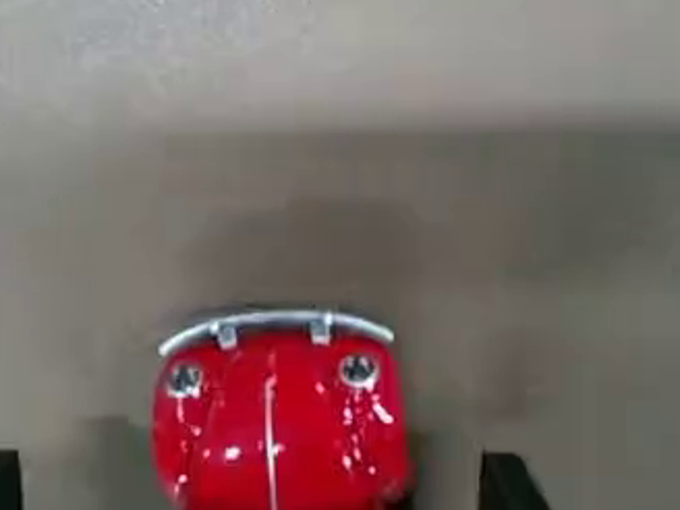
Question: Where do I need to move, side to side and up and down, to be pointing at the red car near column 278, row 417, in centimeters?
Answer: Right: 0.5 cm and up: 1.7 cm.

